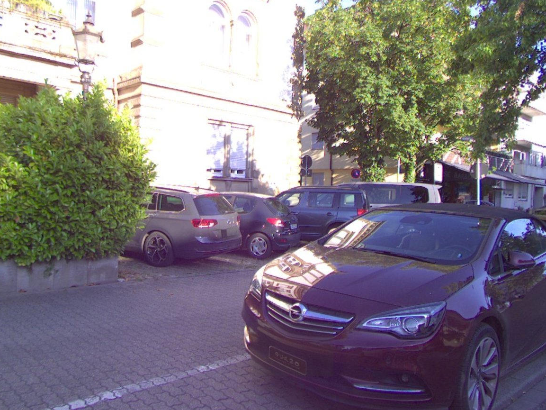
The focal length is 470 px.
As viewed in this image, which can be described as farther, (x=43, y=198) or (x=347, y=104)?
(x=347, y=104)

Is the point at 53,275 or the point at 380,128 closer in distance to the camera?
the point at 53,275

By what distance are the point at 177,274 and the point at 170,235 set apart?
106cm

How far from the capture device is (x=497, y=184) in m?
39.3

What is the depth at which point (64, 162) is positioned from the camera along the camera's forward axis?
593 cm

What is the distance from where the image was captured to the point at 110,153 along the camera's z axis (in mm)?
6695

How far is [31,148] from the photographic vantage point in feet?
19.1

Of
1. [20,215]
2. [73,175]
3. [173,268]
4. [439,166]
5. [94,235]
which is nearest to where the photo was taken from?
[20,215]

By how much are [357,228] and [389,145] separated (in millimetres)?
15942

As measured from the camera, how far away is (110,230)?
6587mm

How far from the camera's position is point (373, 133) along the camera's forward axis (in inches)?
824

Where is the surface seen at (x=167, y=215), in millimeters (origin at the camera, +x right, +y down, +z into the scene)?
(-1966, 188, 8573)

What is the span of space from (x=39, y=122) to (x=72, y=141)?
490 mm

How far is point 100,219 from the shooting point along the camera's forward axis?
640 centimetres

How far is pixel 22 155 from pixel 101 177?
1097 mm

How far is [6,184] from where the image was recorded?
5.54 metres

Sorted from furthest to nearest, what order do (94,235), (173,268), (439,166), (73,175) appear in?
(439,166), (173,268), (94,235), (73,175)

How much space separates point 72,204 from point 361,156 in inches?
595

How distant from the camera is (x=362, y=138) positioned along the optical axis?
1913 centimetres

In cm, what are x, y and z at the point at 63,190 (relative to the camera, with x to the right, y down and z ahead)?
(-279, -19, 598)

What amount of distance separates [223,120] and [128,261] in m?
8.66

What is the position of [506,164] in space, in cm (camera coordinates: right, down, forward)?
(1635, -276, 3601)

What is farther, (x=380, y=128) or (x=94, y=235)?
(x=380, y=128)
